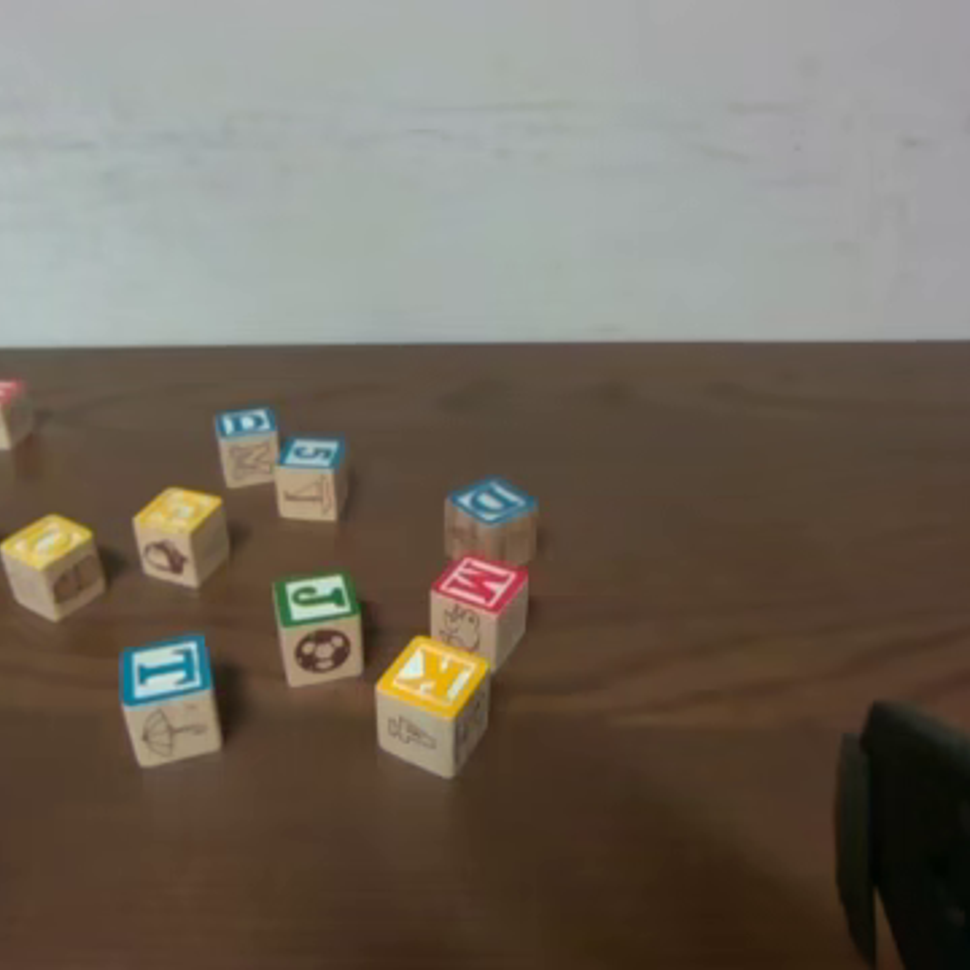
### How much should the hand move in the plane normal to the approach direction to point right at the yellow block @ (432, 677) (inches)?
The gripper should go 0.5 in right and 4.5 in down.

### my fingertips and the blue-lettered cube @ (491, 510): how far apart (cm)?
My estimate: 29.3 cm.

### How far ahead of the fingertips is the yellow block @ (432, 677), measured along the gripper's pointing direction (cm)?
Estimated 17.2 cm.

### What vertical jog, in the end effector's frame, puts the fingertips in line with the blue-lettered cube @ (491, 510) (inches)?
The gripper should go 3.9 in down.

